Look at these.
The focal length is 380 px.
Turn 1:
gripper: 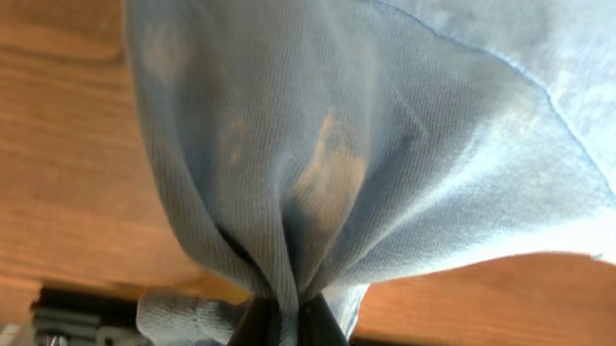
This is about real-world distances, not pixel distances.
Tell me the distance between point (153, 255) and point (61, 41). 154 millimeters.
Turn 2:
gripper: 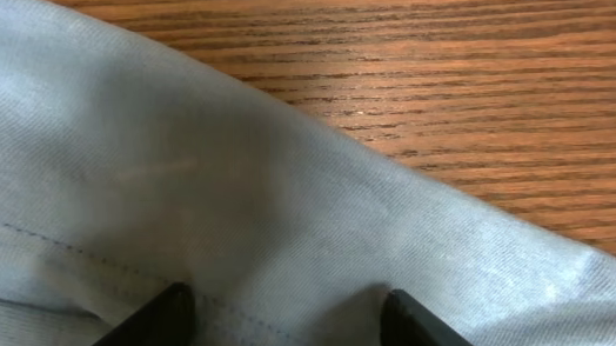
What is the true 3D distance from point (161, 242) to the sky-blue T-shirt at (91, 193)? 22 millimeters.
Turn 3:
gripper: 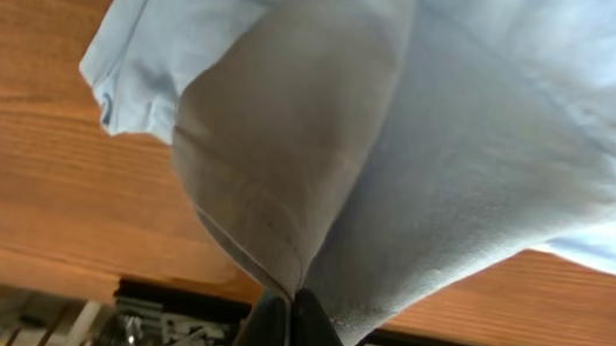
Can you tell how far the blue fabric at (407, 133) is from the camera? 231 millimeters.
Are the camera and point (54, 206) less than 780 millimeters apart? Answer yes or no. Yes.
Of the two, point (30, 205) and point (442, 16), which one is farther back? Point (30, 205).
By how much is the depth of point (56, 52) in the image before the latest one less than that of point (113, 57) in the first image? 104 millimeters.
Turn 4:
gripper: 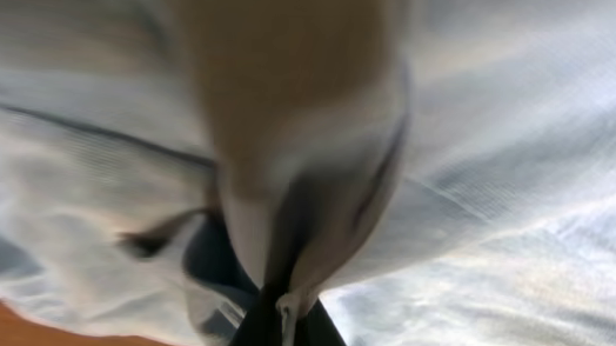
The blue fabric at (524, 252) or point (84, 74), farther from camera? The blue fabric at (524, 252).
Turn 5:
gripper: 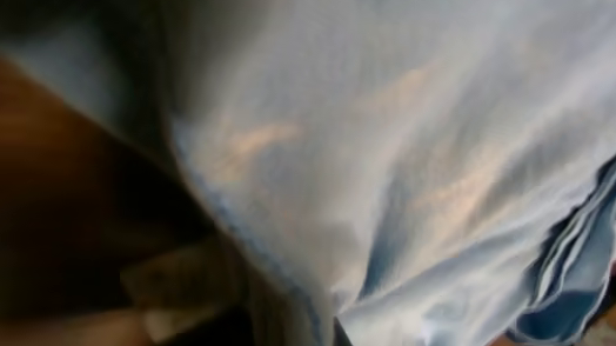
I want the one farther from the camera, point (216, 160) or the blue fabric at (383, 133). The blue fabric at (383, 133).
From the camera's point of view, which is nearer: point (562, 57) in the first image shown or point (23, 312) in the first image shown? Point (562, 57) in the first image shown.
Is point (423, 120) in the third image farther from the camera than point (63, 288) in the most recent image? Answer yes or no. Yes.
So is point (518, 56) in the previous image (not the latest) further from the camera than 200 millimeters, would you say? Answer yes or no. No.
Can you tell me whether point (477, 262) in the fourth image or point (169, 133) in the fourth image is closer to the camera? Point (169, 133) in the fourth image.
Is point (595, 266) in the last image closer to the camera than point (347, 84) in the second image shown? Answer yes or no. No.
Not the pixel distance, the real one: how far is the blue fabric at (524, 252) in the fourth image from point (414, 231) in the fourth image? 33 millimeters.
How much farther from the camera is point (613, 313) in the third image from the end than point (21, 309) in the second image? 246 millimeters.
